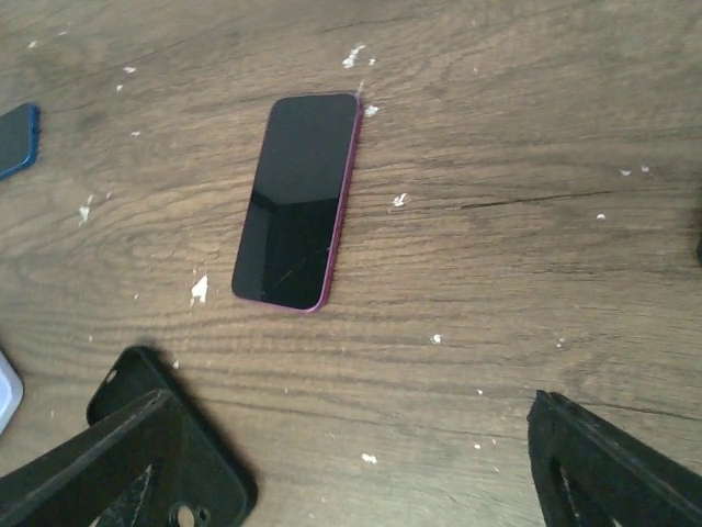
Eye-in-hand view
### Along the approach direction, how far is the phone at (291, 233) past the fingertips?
Something like 190 mm.

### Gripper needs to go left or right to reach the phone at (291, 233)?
From what I can see, left.

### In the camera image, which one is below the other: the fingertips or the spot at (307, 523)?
In the camera image, the spot at (307, 523) is below the fingertips.

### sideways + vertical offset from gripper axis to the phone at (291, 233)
Move the gripper 42 mm left and 29 mm down.

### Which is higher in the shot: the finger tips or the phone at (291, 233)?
The phone at (291, 233) is higher in the shot.

